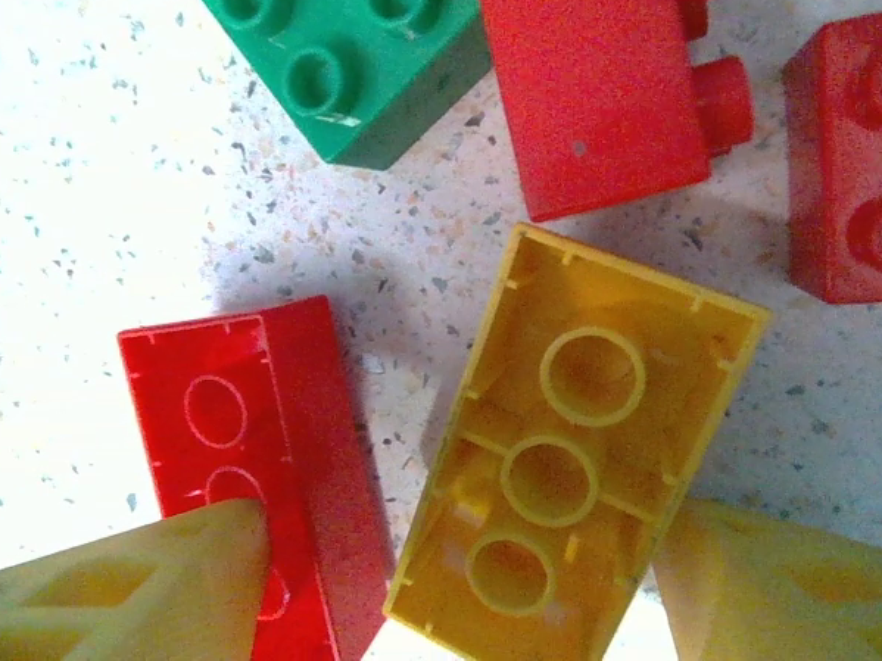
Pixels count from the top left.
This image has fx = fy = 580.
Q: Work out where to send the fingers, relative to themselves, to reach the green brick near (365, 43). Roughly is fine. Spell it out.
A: left: thirteen millimetres, up: seventy-one millimetres, forward: eighteen millimetres
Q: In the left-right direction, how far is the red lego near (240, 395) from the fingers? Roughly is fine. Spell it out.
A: left: thirty-six millimetres
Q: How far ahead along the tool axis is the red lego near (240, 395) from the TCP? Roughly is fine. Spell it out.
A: ten millimetres
